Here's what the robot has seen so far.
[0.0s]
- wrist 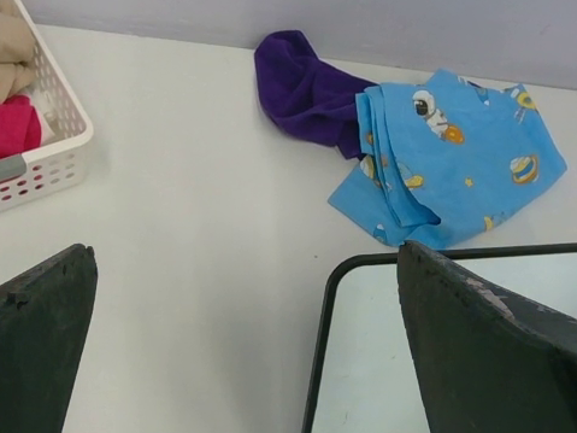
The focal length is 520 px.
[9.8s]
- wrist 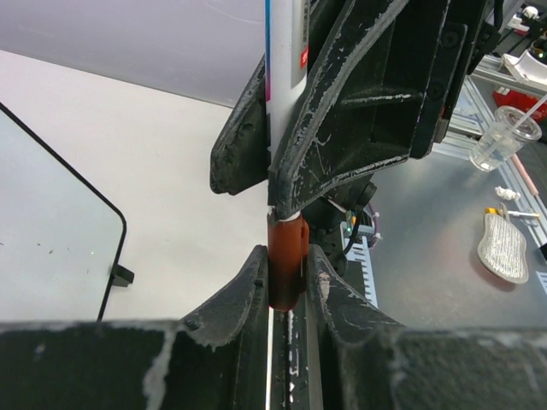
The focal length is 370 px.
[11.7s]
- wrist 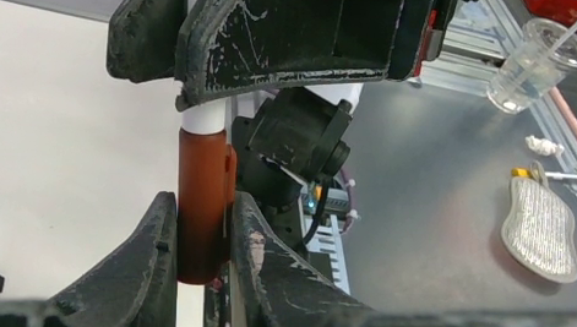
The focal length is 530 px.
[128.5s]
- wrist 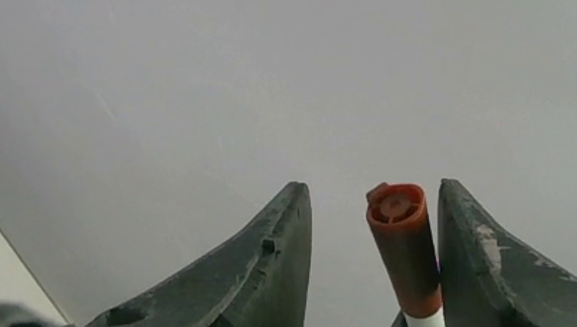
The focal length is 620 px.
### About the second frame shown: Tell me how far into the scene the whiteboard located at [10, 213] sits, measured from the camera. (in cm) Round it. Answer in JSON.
{"value_cm": 31}

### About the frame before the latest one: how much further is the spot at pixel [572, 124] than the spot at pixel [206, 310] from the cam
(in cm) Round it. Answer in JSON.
{"value_cm": 44}

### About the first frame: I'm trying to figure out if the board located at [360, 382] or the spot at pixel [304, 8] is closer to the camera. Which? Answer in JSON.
{"value": "board located at [360, 382]"}

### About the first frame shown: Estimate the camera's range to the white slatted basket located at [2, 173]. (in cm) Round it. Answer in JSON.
{"value_cm": 39}

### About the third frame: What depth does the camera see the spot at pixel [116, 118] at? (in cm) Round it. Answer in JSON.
{"value_cm": 57}

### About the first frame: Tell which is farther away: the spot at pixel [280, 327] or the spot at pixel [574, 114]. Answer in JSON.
{"value": "spot at pixel [574, 114]"}

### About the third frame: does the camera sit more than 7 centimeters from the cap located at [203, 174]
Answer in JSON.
{"value": true}

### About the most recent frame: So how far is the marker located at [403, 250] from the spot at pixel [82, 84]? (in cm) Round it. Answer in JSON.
{"value_cm": 76}

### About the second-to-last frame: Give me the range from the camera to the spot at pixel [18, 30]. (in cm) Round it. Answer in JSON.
{"value_cm": 59}

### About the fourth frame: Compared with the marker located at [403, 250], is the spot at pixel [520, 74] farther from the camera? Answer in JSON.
{"value": true}

